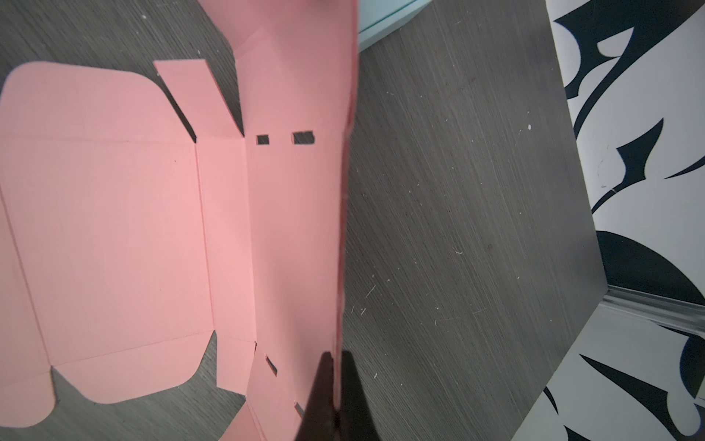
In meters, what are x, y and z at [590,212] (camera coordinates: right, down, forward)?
(0.471, -0.017, 0.455)

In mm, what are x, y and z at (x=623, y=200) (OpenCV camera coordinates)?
(517, -38, 443)

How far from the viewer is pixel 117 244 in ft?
0.55

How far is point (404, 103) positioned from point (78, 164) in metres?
0.28

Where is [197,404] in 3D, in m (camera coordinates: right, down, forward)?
(-0.116, 0.143, 0.207)

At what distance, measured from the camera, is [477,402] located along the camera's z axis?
35.9cm

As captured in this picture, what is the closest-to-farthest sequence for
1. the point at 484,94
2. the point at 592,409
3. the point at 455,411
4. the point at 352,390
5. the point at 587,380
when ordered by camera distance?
the point at 352,390, the point at 484,94, the point at 455,411, the point at 592,409, the point at 587,380

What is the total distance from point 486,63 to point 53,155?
427 mm

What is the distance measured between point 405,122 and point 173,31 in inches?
8.56

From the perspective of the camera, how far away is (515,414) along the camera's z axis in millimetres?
402

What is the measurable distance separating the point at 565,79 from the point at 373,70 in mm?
391

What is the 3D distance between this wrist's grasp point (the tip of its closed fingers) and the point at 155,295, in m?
0.16

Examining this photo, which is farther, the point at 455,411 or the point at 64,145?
the point at 455,411

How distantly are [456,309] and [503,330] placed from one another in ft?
0.38

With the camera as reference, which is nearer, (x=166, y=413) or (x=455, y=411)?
(x=166, y=413)

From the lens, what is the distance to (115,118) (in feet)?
0.52

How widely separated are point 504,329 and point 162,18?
0.52 m

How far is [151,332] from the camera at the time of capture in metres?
0.18

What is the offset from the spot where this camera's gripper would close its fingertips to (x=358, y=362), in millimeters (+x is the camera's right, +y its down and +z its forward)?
(25, 93, 176)

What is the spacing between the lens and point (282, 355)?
0.15 metres

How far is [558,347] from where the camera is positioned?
441mm

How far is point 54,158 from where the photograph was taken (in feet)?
0.49

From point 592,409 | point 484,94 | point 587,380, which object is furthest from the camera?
point 587,380

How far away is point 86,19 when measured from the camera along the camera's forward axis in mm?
163

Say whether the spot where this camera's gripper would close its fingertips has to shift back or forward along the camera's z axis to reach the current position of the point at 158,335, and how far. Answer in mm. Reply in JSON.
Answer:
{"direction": "forward", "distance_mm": 92}

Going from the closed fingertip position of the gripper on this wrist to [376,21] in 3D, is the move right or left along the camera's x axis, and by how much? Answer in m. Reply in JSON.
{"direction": "right", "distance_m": 0.034}

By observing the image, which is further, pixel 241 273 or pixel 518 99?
pixel 518 99
